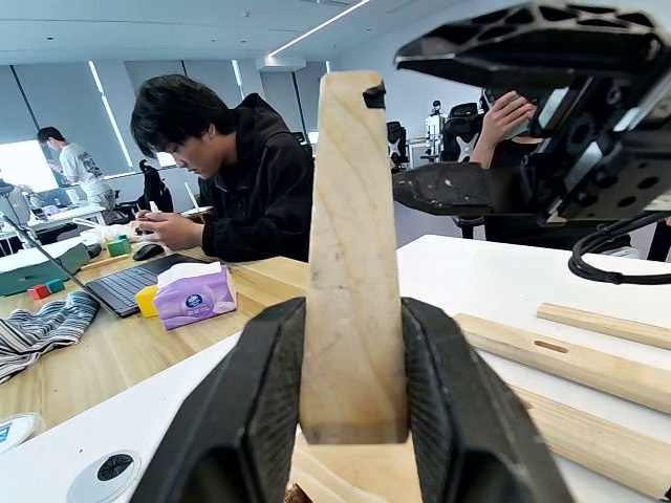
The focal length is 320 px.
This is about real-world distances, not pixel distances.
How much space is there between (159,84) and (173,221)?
334 millimetres

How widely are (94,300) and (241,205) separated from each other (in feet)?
1.39

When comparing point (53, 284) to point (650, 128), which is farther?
point (53, 284)

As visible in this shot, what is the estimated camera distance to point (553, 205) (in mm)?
145

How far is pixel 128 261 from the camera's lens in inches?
38.00

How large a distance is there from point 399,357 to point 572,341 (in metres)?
0.35

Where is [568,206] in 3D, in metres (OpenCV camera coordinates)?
(0.095, -0.029, 0.135)

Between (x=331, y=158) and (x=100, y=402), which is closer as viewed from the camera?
(x=331, y=158)

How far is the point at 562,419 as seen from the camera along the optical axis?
0.817 ft

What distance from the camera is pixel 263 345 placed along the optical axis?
6.7 centimetres

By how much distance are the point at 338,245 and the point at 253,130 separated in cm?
90.8

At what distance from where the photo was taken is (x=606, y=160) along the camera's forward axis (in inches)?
4.48

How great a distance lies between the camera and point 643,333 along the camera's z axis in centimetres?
32.1

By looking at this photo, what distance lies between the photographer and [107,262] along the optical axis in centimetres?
98.3

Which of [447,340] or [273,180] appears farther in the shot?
[273,180]

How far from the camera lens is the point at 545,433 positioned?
24.3cm

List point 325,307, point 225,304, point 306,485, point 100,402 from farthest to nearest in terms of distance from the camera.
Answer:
point 225,304 > point 100,402 > point 306,485 > point 325,307

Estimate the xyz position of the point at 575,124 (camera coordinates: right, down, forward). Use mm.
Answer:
(94, -62, 130)

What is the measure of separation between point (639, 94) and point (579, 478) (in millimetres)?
239

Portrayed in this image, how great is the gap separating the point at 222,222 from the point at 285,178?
208mm

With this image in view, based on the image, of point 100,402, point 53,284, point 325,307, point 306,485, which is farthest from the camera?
point 53,284

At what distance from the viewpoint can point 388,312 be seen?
0.281 feet

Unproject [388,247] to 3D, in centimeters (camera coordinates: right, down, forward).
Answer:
(1.3, -0.8, 9.4)
